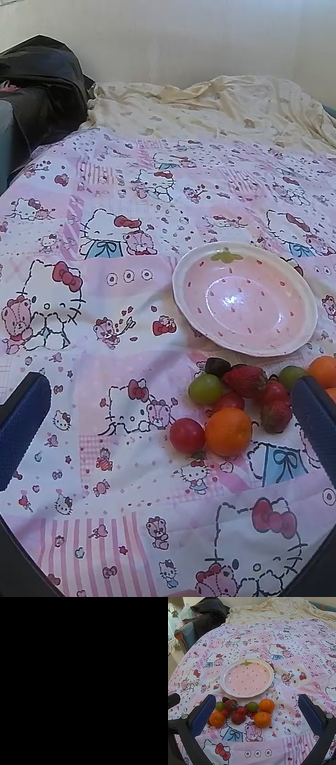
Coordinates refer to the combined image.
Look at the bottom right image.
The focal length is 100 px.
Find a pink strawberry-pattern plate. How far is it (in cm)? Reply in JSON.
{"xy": [271, 672], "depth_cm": 36.6}
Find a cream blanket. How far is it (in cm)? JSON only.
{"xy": [285, 607], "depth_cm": 120.2}
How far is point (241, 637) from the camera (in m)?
0.637
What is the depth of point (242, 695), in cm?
29.8
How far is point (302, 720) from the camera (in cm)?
21.2
